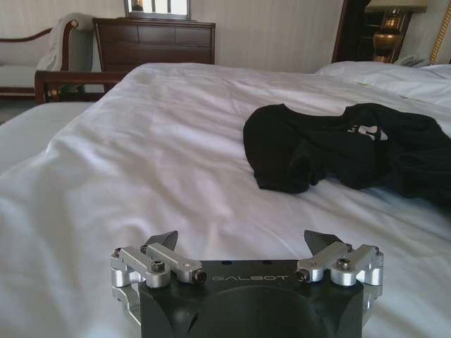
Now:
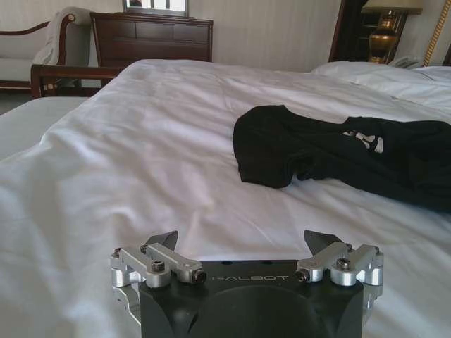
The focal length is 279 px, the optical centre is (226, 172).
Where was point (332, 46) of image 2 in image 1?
[336, 47]
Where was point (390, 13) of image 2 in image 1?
[394, 11]
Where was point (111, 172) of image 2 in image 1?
[121, 180]
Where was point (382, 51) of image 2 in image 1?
[386, 51]
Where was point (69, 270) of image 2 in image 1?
[81, 290]
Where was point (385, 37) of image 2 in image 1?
[390, 36]
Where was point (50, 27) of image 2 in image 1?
[53, 34]
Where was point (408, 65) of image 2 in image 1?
[414, 63]
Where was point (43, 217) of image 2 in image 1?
[51, 232]
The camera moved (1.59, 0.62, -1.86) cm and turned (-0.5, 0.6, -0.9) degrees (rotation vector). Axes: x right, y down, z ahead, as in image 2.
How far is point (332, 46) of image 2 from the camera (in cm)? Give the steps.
Match in image 1: (336, 47)
Lens distortion: small
Corrected for the turn = (336, 47) rotated by (0.5, -0.6, 0.9) degrees = (335, 46)
Parallax in x = 335 - 332 = 3 px, too small to triangulate
Depth ≈ 343.9 cm
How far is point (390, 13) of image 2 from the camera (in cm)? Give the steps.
Match in image 1: (394, 11)
Lens distortion: small
Corrected for the turn = (394, 11) rotated by (0.5, -0.6, 0.9) degrees = (393, 11)
Parallax in x = 393 - 390 = 3 px, too small to triangulate
Depth ≈ 221.0 cm
